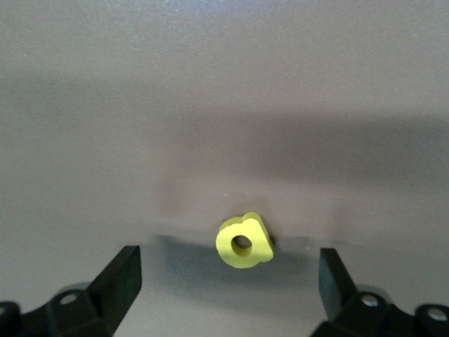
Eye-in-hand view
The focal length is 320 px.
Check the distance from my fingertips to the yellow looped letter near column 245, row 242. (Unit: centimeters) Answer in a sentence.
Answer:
The yellow looped letter near column 245, row 242 lies roughly 1.2 cm from the fingertips.
